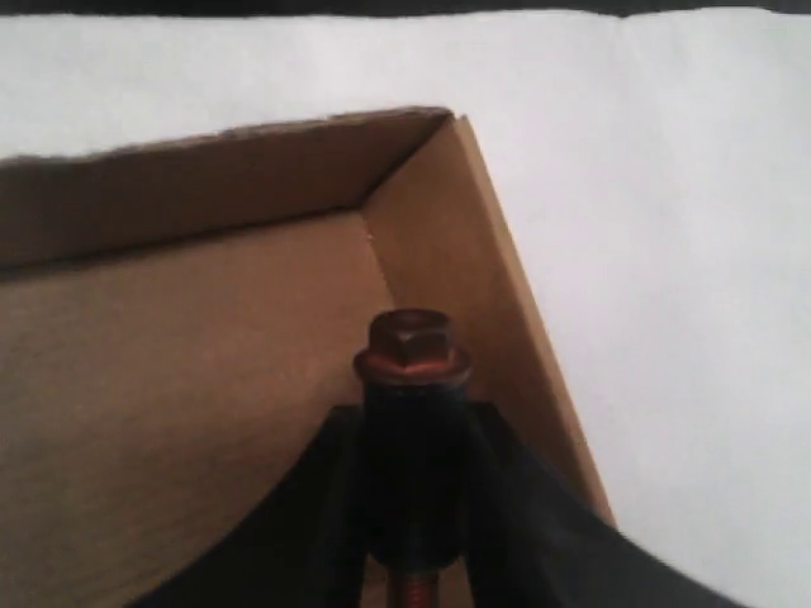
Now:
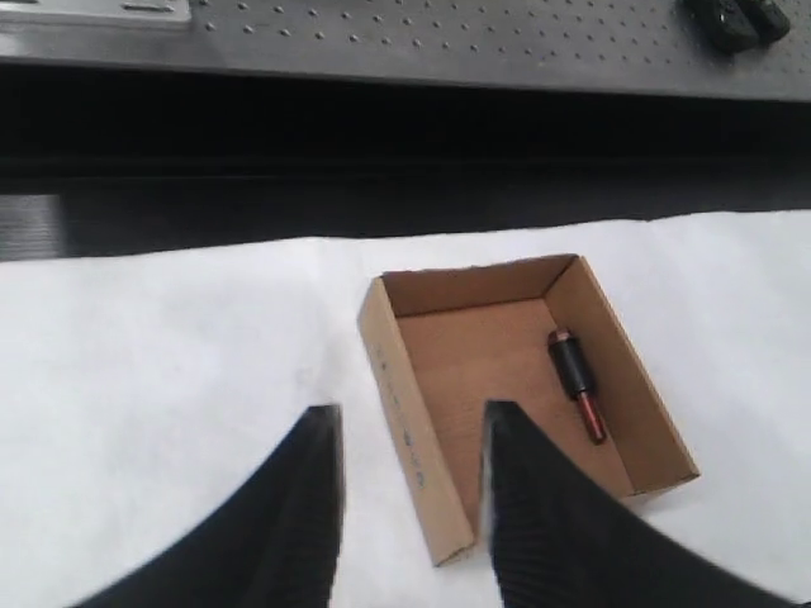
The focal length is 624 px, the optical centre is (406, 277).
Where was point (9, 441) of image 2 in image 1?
out of view
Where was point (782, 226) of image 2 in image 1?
out of view
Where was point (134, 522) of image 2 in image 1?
out of view
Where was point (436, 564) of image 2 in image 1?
out of view
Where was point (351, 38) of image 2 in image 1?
out of view
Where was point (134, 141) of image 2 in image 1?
out of view
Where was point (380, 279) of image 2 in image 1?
out of view
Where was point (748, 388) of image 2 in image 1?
[765, 387]
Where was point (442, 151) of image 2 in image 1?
out of view
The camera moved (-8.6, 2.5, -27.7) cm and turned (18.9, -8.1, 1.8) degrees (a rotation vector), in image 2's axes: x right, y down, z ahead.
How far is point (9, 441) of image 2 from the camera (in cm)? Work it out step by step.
Same point in image 1: out of view, so can't triangulate
Depth by eye ≈ 30.7 cm
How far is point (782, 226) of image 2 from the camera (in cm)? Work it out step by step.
Same point in image 1: out of view, so can't triangulate
Depth by eye ≈ 58.7 cm
